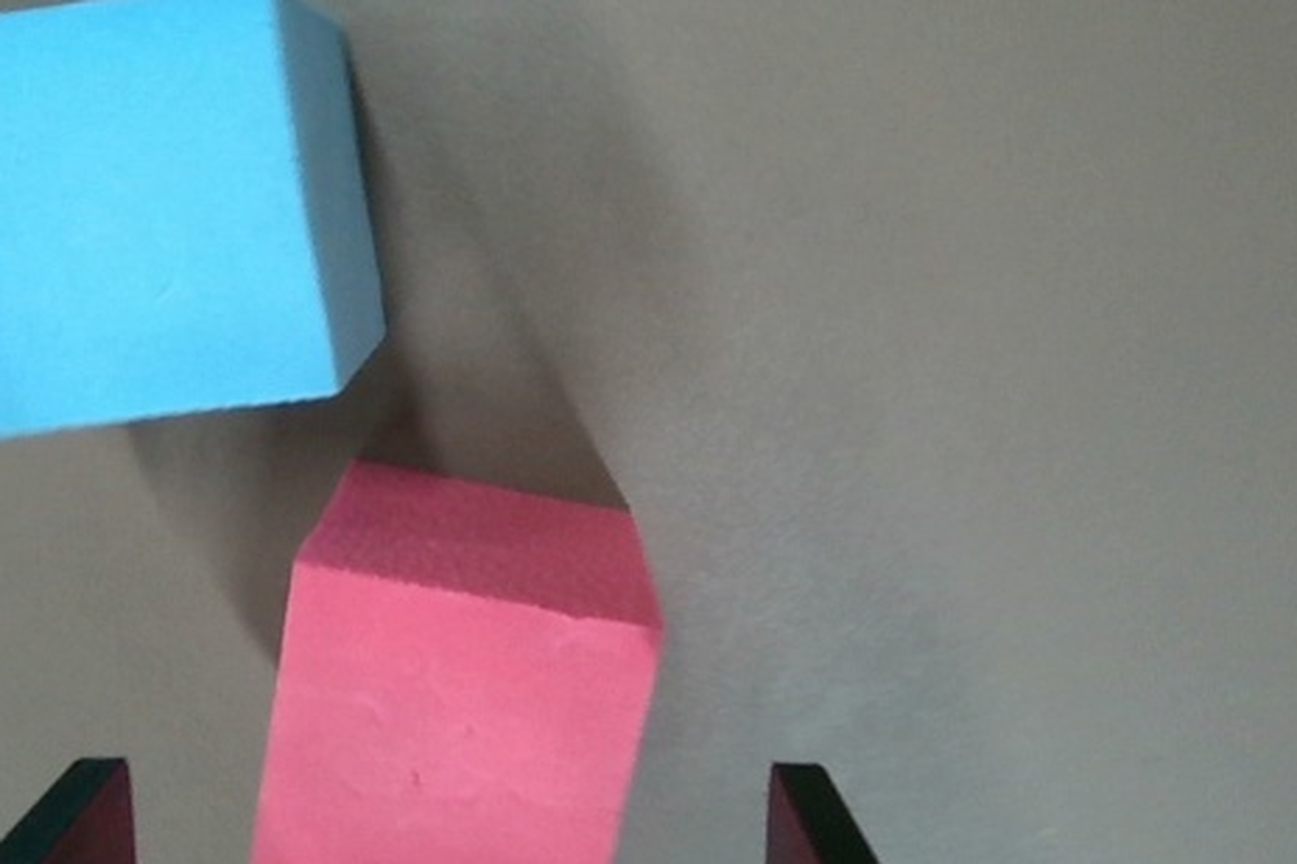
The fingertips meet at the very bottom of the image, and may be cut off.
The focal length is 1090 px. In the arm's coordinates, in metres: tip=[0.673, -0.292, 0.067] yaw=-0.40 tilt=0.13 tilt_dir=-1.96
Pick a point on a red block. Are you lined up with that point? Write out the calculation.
Red block: at (473, 627)
Spot straight below the gripper: (453, 781)
Offset right in the image ≈ 0.005 m
Offset up in the image ≈ 0.027 m
Image right, in the arm's axes = (cos(yaw), sin(yaw)) = (cos(-0.40), sin(-0.40)) = (0.921, -0.389)
Image up, in the arm's axes = (-sin(yaw), cos(yaw)) = (0.389, 0.921)
Move = offset right × image right + offset up × image up = 0.005 × (0.921, -0.389) + 0.027 × (0.389, 0.921) = (0.015, 0.023) m
Goal = tip + move = (0.673, -0.292) + (0.015, 0.023) = (0.688, -0.269) m
Distance to move = √(0.015² + 0.023²) = 0.027 m
Lined up (within 0.02 m)? 0.027 ≥ 0.02, so no
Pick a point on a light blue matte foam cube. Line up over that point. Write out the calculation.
Light blue matte foam cube: at (127, 171)
Spot straight below the gripper: (453, 781)
Offset right in the image ≈ -0.043 m
Offset up in the image ≈ 0.098 m
Image right, in the arm's axes = (cos(yaw), sin(yaw)) = (cos(-0.40), sin(-0.40)) = (0.921, -0.389)
Image up, in the arm's axes = (-sin(yaw), cos(yaw)) = (0.389, 0.921)
Move = offset right × image right + offset up × image up = -0.043 × (0.921, -0.389) + 0.098 × (0.389, 0.921) = (-0.001, 0.107) m
Goal = tip + move = (0.673, -0.292) + (-0.001, 0.107) = (0.672, -0.185) m
Distance to move = √((-0.001)² + 0.107²) = 0.107 m
Lined up to begin with (within 0.02 m)? 0.107 ≥ 0.02, so no
